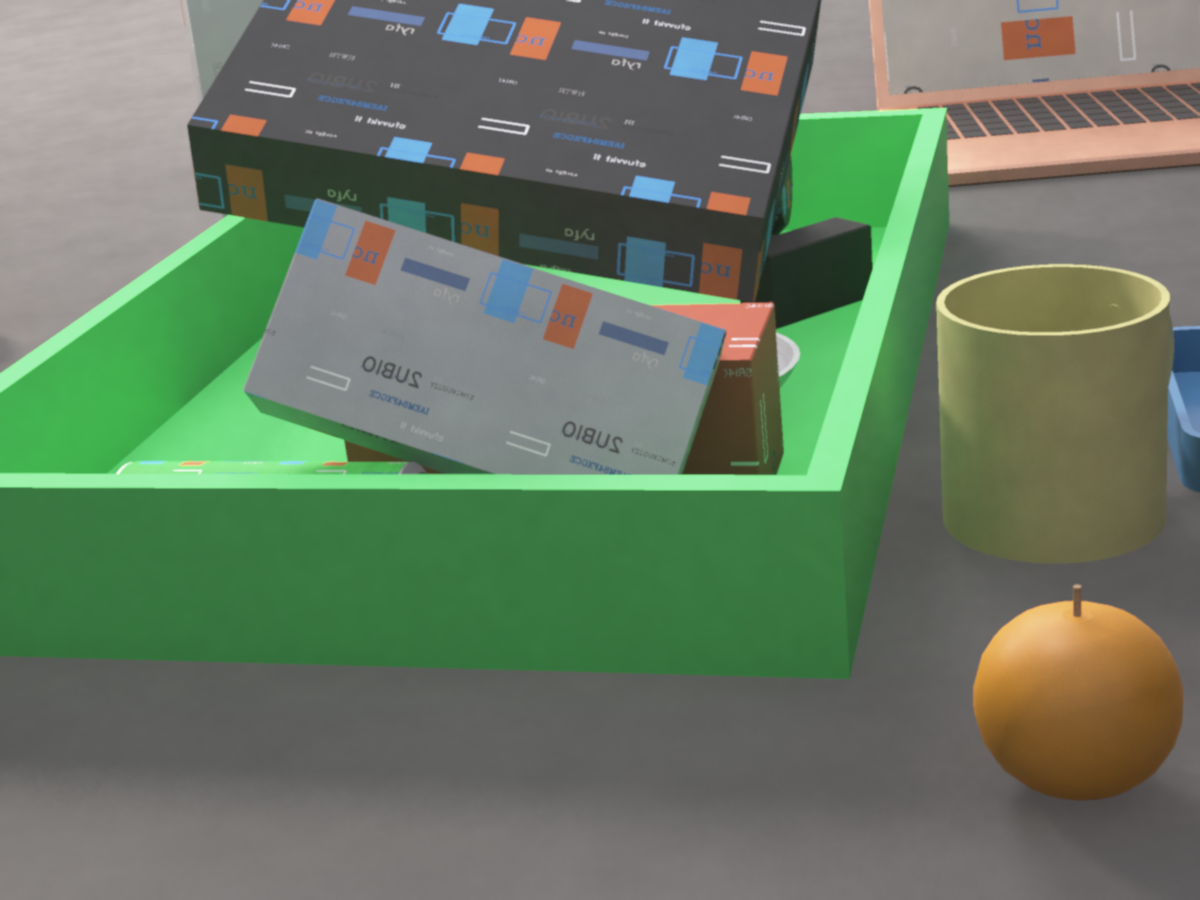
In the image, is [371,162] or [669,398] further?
[371,162]

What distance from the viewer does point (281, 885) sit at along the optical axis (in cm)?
62.3

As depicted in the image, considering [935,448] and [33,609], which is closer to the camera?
[33,609]

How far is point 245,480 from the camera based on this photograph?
0.747 meters

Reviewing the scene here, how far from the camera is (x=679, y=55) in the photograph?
1039 mm

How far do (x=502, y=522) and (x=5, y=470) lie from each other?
0.917 feet

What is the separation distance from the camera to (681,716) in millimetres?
700

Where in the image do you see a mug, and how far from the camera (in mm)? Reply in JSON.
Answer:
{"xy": [1054, 411], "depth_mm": 762}

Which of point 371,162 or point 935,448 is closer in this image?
point 935,448

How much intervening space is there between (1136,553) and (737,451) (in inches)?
6.66

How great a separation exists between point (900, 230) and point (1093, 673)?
0.424 m

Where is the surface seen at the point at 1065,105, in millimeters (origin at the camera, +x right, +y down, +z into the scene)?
(350, -259, 1473)

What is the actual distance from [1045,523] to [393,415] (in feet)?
0.865

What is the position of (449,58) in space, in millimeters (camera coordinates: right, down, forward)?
(-79, -206, 1030)

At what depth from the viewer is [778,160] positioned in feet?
3.212

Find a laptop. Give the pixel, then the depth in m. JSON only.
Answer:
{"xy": [1046, 83], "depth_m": 1.521}

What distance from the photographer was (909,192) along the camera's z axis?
104.6cm

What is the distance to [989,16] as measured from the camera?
1.523 meters

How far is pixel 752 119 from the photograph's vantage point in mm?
1001
